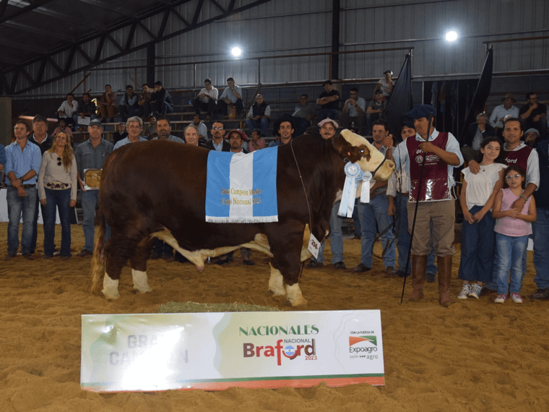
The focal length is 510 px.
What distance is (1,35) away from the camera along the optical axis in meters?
17.3

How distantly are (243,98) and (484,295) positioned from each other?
13845 mm

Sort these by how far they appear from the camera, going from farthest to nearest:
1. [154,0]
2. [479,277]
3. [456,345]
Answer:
[154,0] → [479,277] → [456,345]

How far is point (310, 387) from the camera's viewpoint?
111 inches

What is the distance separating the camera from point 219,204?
436 cm

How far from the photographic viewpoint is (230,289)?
17.6 ft

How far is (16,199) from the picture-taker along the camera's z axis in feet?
22.4

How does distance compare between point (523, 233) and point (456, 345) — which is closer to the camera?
point (456, 345)

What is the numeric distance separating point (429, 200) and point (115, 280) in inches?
120

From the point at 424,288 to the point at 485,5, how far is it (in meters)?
13.5

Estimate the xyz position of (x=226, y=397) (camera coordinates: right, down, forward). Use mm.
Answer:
(-254, 1009, 2683)

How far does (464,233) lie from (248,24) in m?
15.0

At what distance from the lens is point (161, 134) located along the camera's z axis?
6.44 metres

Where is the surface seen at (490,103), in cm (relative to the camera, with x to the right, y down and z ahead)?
(643, -307, 1567)

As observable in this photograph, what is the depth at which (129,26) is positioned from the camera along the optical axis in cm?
1933

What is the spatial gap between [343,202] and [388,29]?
1426 centimetres

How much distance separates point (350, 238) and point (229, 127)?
7674 millimetres

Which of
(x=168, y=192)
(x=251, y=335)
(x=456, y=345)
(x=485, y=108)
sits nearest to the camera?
(x=251, y=335)

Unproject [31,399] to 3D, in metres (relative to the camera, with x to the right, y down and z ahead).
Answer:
(-1.25, 1.00, 2.57)

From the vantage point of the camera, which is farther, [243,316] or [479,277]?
[479,277]

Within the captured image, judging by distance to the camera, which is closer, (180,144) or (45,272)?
(180,144)

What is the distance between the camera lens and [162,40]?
19.3 m

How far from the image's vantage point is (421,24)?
16812 mm
